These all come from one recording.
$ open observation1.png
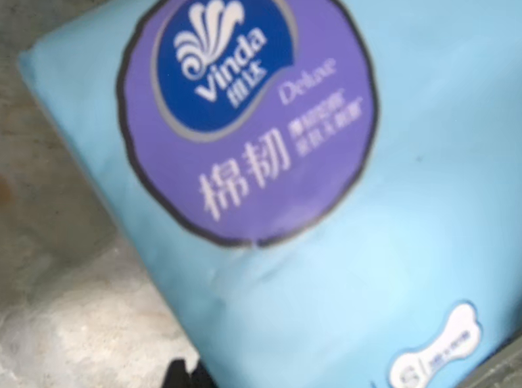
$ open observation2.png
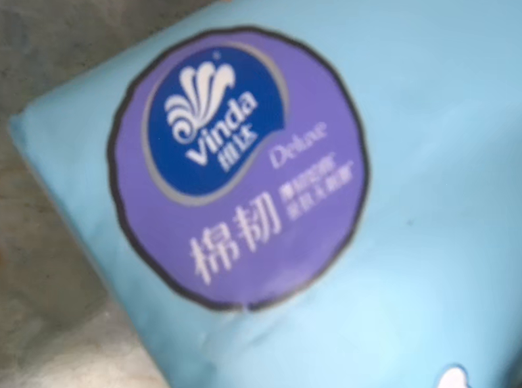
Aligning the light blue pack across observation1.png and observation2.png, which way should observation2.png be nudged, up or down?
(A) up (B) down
(A)
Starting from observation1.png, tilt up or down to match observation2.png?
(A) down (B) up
(B)
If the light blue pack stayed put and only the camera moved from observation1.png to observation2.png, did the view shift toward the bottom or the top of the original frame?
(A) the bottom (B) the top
(B)
